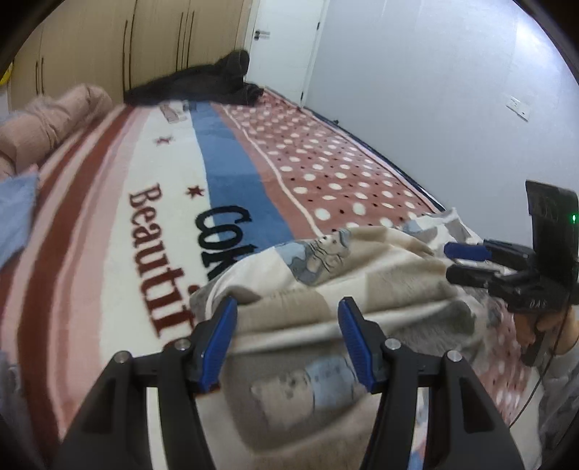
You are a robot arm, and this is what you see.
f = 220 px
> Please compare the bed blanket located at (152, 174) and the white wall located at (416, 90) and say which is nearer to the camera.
The bed blanket.
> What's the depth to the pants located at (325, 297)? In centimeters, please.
15.3 cm.
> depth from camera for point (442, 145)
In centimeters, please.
117.6 cm.
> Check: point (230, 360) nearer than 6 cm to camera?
Nope.
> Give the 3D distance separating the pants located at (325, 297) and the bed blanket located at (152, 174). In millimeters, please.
323 mm.
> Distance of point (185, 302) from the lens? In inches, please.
6.9 in.
